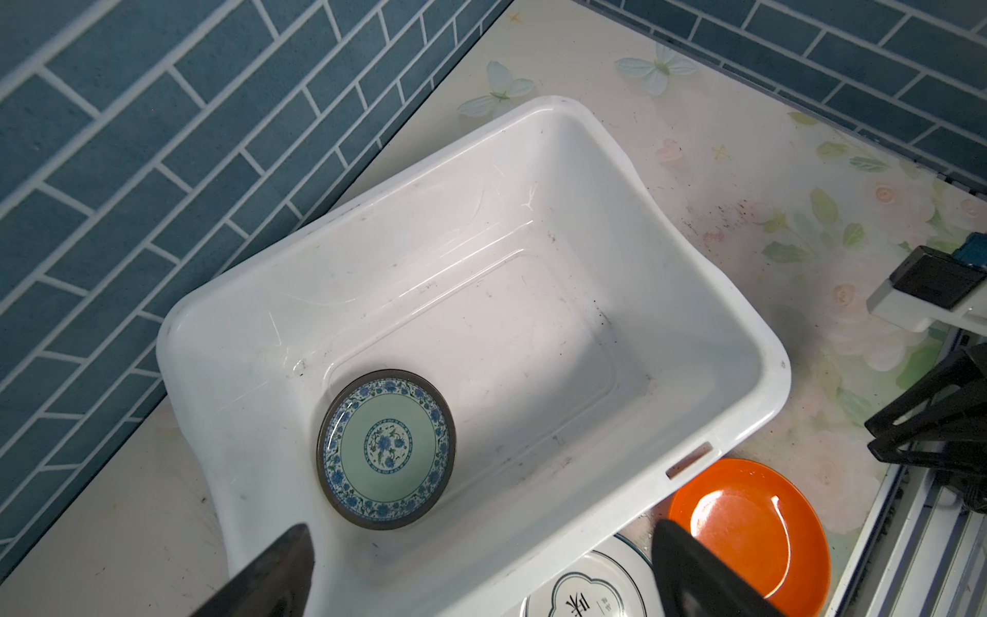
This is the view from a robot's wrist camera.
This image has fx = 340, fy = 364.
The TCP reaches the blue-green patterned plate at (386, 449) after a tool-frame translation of 0.099 metres to the left, 0.184 metres down and 0.228 metres forward.
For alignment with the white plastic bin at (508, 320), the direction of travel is right.
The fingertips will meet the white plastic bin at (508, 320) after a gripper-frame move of 0.039 metres to the right, 0.085 metres down and 0.324 metres forward.
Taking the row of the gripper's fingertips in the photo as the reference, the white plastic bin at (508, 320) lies above it.
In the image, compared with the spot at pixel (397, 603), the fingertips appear higher.
